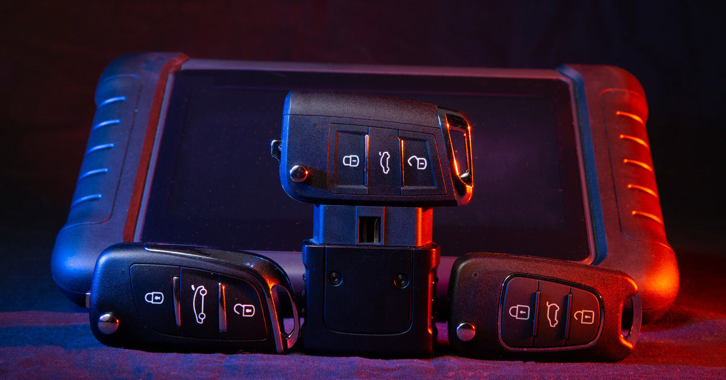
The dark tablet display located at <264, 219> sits 37.0 cm from the camera.
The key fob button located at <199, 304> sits 26.6 cm from the camera.
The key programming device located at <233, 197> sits 37.7 cm from the camera.
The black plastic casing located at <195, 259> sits 26.5 cm from the camera.
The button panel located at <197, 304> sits 26.6 cm from the camera.
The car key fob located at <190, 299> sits 26.6 cm from the camera.
